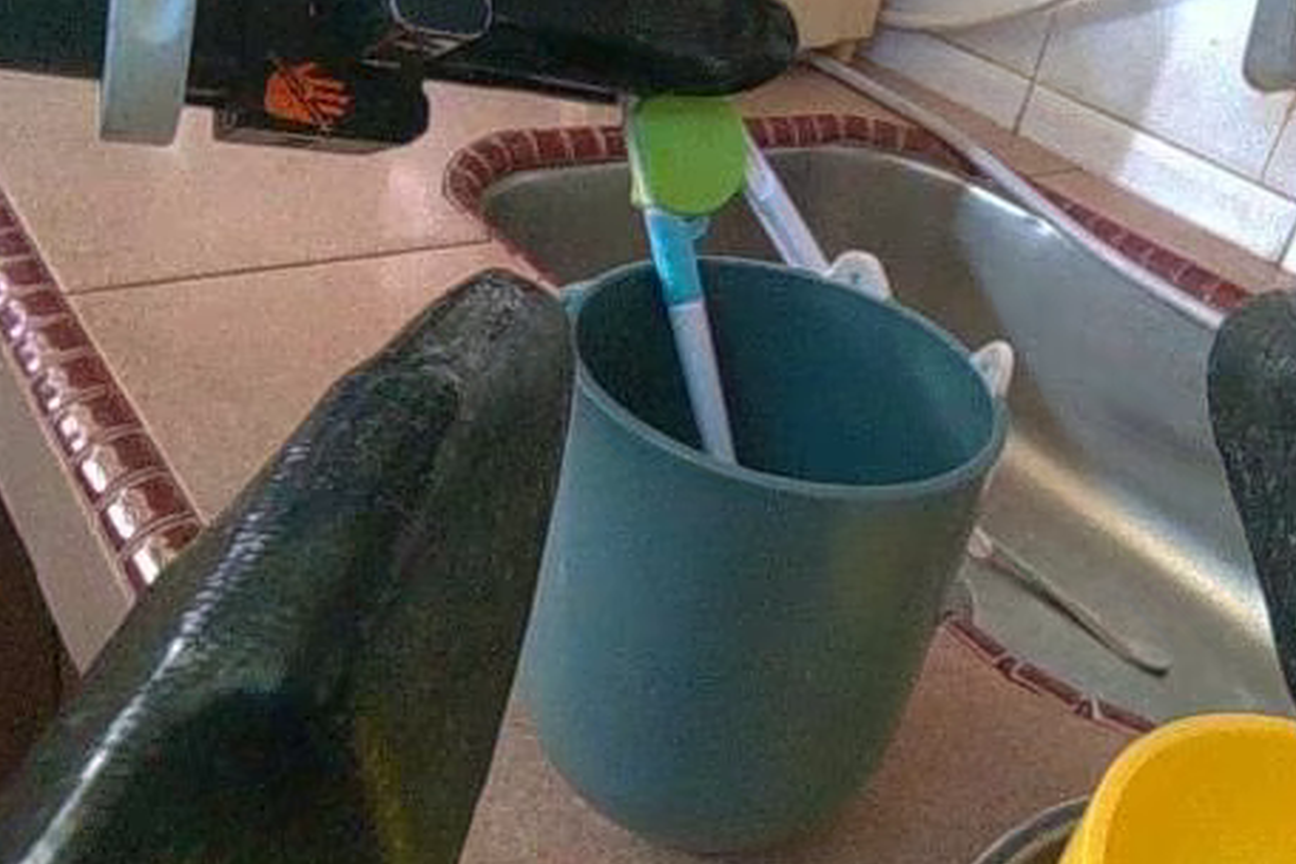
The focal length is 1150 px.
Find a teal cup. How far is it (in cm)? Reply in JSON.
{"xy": [751, 581], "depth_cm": 18.5}
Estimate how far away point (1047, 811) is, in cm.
24.1
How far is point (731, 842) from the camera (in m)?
0.212
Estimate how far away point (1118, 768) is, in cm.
17.6
